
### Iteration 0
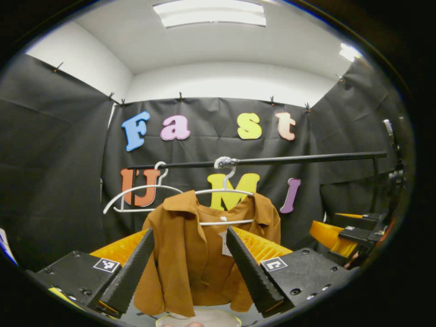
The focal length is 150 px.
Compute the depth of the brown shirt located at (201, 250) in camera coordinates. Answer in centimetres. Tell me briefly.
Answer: Looks like 26.3 centimeters.

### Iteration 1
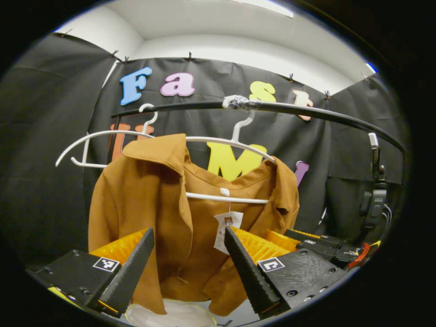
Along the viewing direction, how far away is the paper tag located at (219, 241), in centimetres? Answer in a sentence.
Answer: The paper tag located at (219, 241) sits about 19.4 centimeters away.
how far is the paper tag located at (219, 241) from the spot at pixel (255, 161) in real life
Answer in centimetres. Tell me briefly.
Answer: Just about 53.3 centimeters.
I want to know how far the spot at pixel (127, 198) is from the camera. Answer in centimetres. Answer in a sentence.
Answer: The depth is 15.3 centimeters.

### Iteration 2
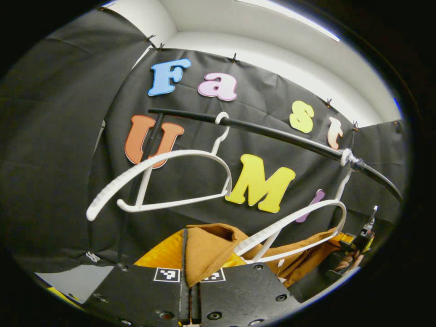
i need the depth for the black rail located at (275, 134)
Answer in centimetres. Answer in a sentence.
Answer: I'd estimate 19.9 centimeters.
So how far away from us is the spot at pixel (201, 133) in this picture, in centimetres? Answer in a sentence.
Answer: That's 61.5 centimeters.
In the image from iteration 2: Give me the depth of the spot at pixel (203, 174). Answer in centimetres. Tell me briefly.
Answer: Somewhere near 60.7 centimeters.
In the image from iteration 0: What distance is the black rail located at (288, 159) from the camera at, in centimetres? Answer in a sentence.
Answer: It's roughly 28.3 centimeters from the lens.
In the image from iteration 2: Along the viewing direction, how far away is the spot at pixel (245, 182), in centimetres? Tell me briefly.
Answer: 62.4 centimeters.
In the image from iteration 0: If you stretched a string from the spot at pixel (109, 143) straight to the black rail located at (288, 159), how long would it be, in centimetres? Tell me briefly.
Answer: About 105.4 centimeters apart.
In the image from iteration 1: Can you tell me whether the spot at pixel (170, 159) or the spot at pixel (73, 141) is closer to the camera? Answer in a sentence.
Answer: I'd say the spot at pixel (170, 159).
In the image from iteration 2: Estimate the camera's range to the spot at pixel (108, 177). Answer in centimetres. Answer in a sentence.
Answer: It's 57.1 centimeters away.
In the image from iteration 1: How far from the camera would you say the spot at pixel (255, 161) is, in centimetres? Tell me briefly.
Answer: Estimated at 67.6 centimeters.
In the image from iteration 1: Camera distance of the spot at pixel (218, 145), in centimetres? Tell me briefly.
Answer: Approximately 66.5 centimeters.
